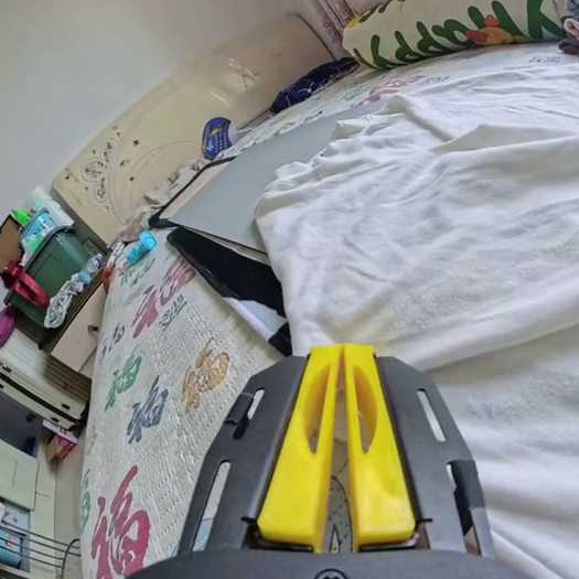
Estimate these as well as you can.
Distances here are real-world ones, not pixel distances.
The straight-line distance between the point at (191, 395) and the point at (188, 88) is 100.5in.
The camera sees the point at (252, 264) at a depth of 17.3in.
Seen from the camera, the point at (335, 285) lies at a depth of 10.2in.
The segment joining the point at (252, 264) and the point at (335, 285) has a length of 8.1in.
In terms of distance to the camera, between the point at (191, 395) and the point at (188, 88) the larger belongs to the point at (188, 88).
